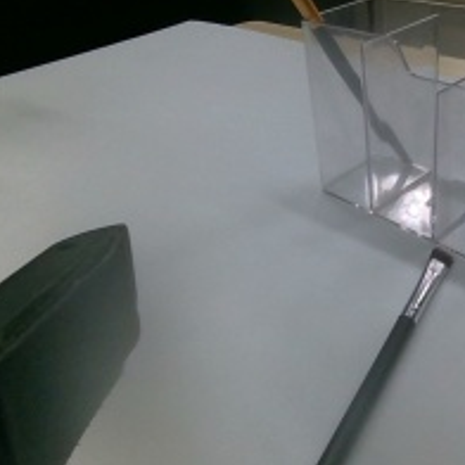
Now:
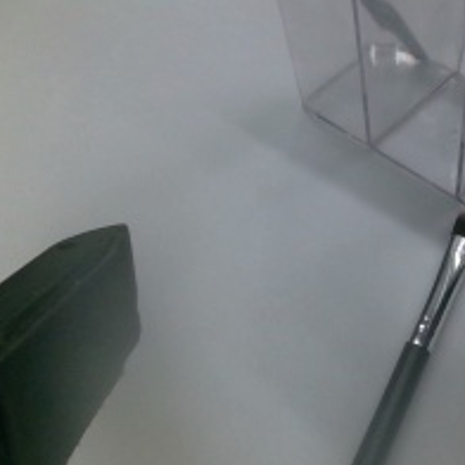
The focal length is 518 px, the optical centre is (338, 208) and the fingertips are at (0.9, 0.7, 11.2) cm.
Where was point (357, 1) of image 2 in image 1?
[367, 123]
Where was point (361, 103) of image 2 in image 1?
[367, 186]
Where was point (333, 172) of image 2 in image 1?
[342, 231]
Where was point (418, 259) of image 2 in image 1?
[403, 278]
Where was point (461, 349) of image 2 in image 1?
[435, 332]
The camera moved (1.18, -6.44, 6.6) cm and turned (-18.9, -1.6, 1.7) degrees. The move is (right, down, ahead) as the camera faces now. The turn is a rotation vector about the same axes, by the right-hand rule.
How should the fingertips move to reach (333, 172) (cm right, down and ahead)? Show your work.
Match in image 1: (342, 231)
Lens distortion: small
With the camera's turn undone = (342, 231) rotated by (18.9, 1.6, -1.7) degrees = (355, 56)
Parallax in y = 56 − 172 = -116 px
Pixels from centre = 56 − 208 = -152 px
Depth = (focal length × move down − pixels from centre × move ahead) ÷ parallax = (518 × (-6.44) − (-152) × 6.6) ÷ (-116) = (-3335.92 − (-1003.2)) ÷ (-116) = -2332.72 ÷ (-116) = 20.1 cm
Right of the camera = (x − centre x) × depth ÷ focal length = (333 − 338) × 20.1 ÷ 518 = -0.2 cm
Down from the camera = (y − centre y) × depth ÷ focal length = (172 − 208) × 20.1 ÷ 518 = -1.4 cm
From the fingertips = (right, down, depth) − fingertips = (-0.2, -1.4, 20.1) − (0.9, 0.7, 11.2) = (-1.1, -2.1, 8.9) cm
Would closing now pinch that exact spot? no
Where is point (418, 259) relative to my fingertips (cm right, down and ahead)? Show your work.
Match in image 1: (403, 278)
Lens distortion: small
With the camera's turn undone = (403, 278) rotated by (18.9, 1.6, -1.7) degrees = (418, 103)
Parallax in y = 103 − 259 = -156 px
Pixels from centre = 103 − 208 = -105 px
Depth = (focal length × move down − pixels from centre × move ahead) ÷ parallax = (518 × (-6.44) − (-105) × 6.6) ÷ (-156) = (-3335.92 − (-693)) ÷ (-156) = -2642.92 ÷ (-156) = 16.9 cm
Right of the camera = (x − centre x) × depth ÷ focal length = (418 − 338) × 16.9 ÷ 518 = 2.6 cm
Down from the camera = (y − centre y) × depth ÷ focal length = (259 − 208) × 16.9 ÷ 518 = 1.7 cm
From the fingertips = (right, down, depth) − fingertips = (2.6, 1.7, 16.9) − (0.9, 0.7, 11.2) = (1.7, 1.0, 5.7) cm
Would closing now pinch that exact spot? no
